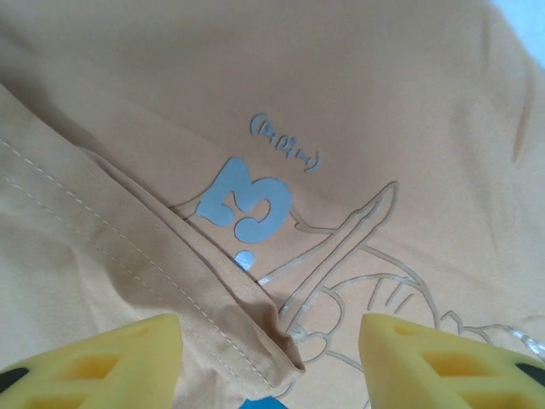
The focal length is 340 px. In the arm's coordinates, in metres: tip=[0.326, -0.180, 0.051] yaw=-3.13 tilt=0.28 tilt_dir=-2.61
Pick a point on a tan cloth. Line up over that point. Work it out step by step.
Tan cloth: pixel (413, 221)
Spot straight below the gripper: (248, 277)
Error right in the image ≈ 0.064 m
Error up in the image ≈ 0.016 m
Image right, in the arm's axes = (cos(yaw), sin(yaw)) = (cos(-3.13), sin(-3.13)) = (-1.000, -0.012)
Image up, in the arm's axes = (-sin(yaw), cos(yaw)) = (0.012, -1.000)
Move = error right × image right + error up × image up = 0.064 × (-1.000, -0.012) + 0.016 × (0.012, -1.000) = (-0.064, -0.017) m
Goal = tip + move = (0.326, -0.180) + (-0.064, -0.017) = (0.262, -0.197) m
Distance to move = √((-0.064)² + (-0.017)²) = 0.066 m
Already lined up (within 0.02 m)? 0.066 ≥ 0.02, so no
